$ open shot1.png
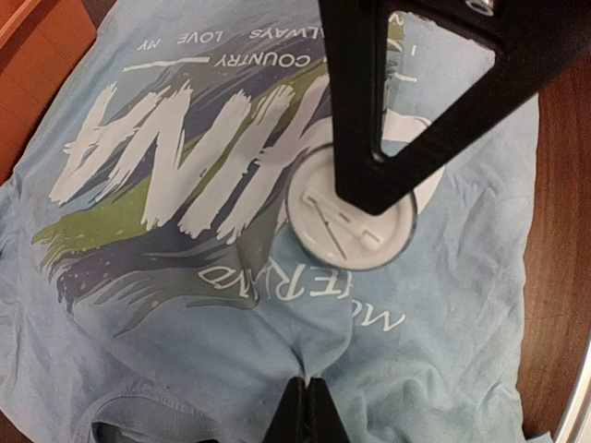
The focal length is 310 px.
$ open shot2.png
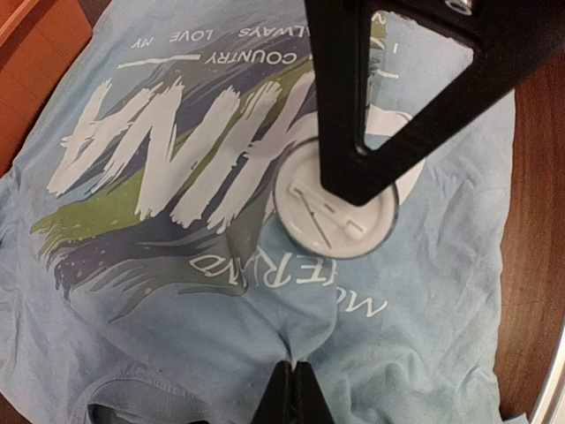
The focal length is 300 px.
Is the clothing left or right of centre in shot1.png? left
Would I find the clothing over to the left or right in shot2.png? left
